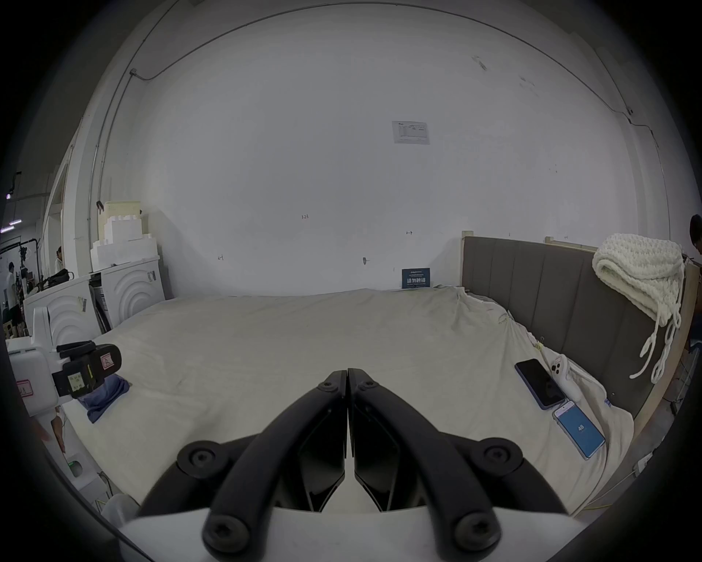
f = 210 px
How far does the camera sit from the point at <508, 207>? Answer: 1082 millimetres.
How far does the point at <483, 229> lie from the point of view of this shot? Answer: 1132 millimetres.
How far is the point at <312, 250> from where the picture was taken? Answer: 1216 millimetres.
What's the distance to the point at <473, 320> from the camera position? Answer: 673 millimetres.
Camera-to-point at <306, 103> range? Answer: 992 millimetres.
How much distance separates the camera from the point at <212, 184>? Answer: 1136 millimetres.
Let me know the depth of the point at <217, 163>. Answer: 1098 millimetres.
